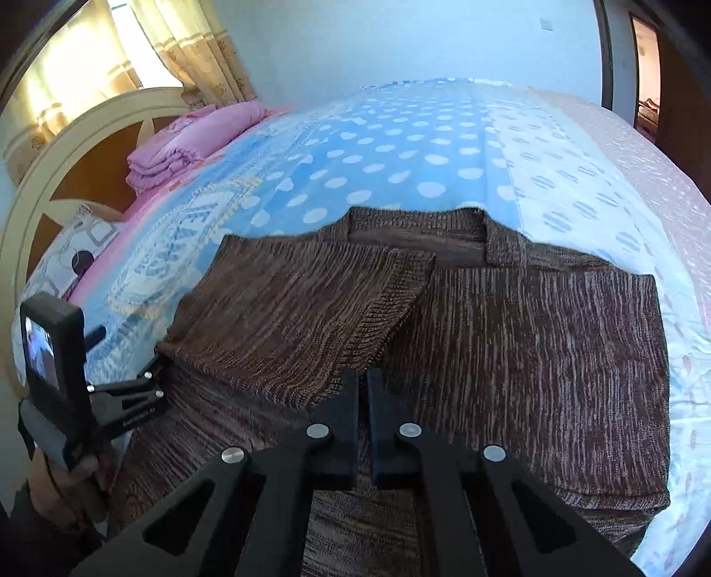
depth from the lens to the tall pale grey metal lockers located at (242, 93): Not in frame
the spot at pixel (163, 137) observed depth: 77.6 cm
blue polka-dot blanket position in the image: (400, 147)
